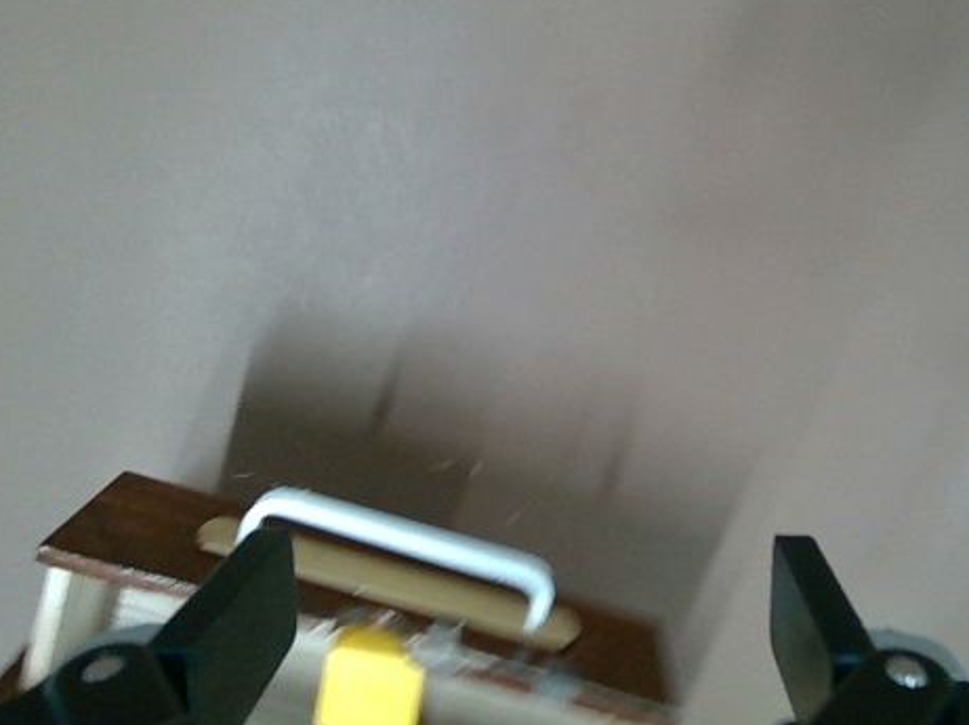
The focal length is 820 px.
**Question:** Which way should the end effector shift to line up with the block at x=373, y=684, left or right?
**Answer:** Left

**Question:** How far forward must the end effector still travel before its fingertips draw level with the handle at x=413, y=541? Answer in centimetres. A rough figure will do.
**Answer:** About 25 cm

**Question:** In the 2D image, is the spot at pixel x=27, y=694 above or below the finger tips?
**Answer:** Below

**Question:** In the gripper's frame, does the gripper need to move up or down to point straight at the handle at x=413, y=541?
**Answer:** Down

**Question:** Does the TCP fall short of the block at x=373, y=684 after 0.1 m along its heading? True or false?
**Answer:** True

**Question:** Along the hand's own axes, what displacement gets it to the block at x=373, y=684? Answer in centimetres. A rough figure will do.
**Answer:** Left by 10 cm / down by 19 cm / forward by 24 cm

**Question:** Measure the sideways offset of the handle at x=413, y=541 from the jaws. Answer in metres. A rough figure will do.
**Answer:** Left by 0.08 m

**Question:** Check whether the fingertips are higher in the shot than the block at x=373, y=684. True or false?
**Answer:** True

